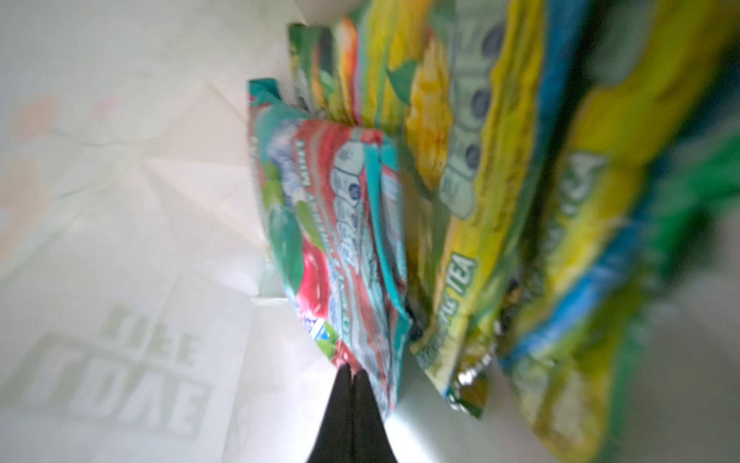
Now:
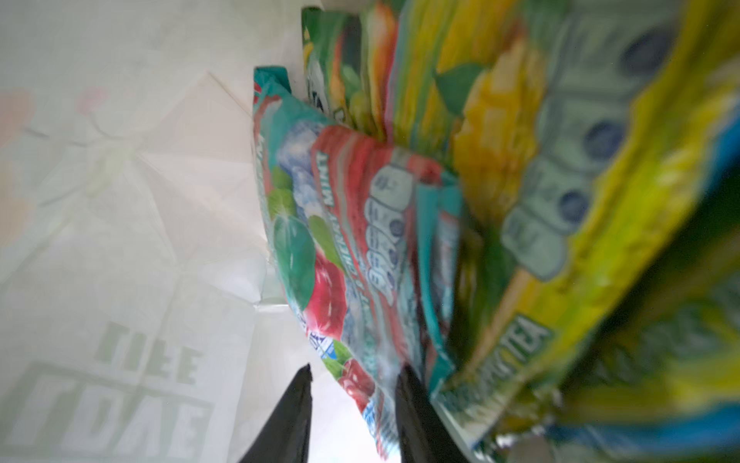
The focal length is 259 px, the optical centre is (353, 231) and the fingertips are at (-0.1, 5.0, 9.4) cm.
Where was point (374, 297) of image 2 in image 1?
[347, 272]
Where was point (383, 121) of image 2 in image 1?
[354, 115]
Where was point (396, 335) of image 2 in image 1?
[364, 304]
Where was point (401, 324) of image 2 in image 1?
[366, 289]
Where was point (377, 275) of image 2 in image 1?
[346, 246]
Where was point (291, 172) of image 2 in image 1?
[279, 163]
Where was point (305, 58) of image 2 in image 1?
[293, 68]
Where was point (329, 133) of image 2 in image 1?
[307, 125]
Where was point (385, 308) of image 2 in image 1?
[354, 279]
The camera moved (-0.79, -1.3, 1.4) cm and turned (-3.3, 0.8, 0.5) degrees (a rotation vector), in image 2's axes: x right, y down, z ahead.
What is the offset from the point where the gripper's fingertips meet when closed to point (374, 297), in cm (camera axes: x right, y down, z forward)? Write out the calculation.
Same point in image 1: (347, 272)
Lens distortion: small
With the camera's turn undone = (347, 272) rotated by (3.3, -0.8, -0.5) degrees = (344, 257)
Disparity in y = 257 − 297 = -40 px
Pixels from centre = 257 − 231 = 26 px
Depth = (focal length × move down − pixels from centre × move ahead) ÷ disparity = (259 × (-1.3) − 26 × 1.4) ÷ (-40) = (-336.7 − 36.4) ÷ (-40) = -373.1 ÷ (-40) = 9.3 cm
Right of the camera ≈ 0.7 cm
Down from the camera ≈ 2.2 cm
From the fingertips = (right, down, depth) − fingertips = (0.7, 2.2, 9.3) − (-0.1, 5.0, 9.4) = (0.8, -2.8, -0.1) cm
Between the fingers? no
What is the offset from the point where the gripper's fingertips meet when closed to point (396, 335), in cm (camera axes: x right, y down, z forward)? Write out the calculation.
Same point in image 1: (364, 304)
Lens distortion: small
With the camera's turn undone = (364, 304) rotated by (3.3, -0.8, -0.5) degrees = (361, 288)
Disparity in y = 288 − 335 = -47 px
Pixels from centre = 288 − 231 = 57 px
Depth = (focal length × move down − pixels from centre × move ahead) ÷ disparity = (259 × (-1.3) − 57 × 1.4) ÷ (-47) = (-336.7 − 79.8) ÷ (-47) = -416.5 ÷ (-47) = 8.9 cm
Right of the camera ≈ 1.5 cm
Down from the camera ≈ 3.4 cm
From the fingertips = (right, down, depth) − fingertips = (1.5, 3.4, 8.9) − (-0.1, 5.0, 9.4) = (1.6, -1.6, -0.5) cm
Between the fingers? maybe
